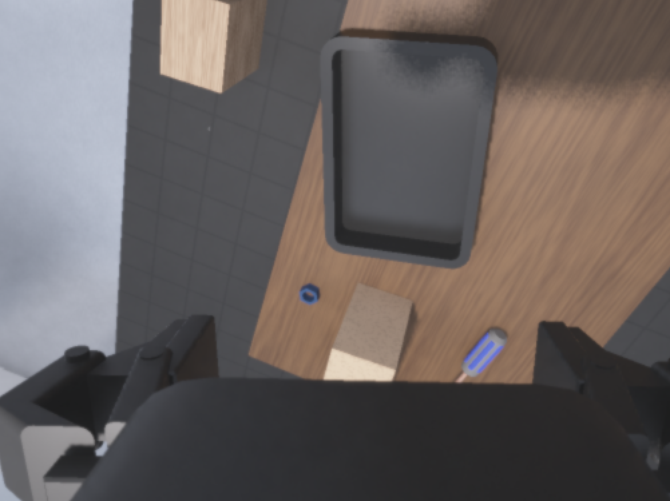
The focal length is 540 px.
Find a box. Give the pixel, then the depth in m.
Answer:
(369, 337), 0.415 m

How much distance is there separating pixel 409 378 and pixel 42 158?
1399 mm

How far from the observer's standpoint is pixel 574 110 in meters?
0.339

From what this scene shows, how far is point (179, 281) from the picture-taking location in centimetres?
52.3

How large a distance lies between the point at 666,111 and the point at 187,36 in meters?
0.298

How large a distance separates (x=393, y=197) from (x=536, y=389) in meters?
0.339

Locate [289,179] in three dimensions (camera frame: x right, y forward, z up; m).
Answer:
(-0.036, 0.428, 0.056)

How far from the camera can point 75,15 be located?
4.140 feet

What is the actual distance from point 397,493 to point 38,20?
1540mm

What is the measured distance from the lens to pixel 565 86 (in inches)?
13.08

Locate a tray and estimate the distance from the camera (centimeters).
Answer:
(404, 143), 38.0 centimeters

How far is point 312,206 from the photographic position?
43.5cm

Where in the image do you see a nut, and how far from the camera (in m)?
(308, 297), 0.485 m

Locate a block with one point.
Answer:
(211, 30)

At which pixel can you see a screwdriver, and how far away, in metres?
[483,353], 0.447 metres

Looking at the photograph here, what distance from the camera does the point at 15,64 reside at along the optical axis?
1.383 metres

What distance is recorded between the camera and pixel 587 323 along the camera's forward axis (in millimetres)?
424

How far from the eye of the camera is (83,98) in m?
1.382

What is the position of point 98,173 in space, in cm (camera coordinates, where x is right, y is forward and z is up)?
(-64.7, 150.3, 21.4)
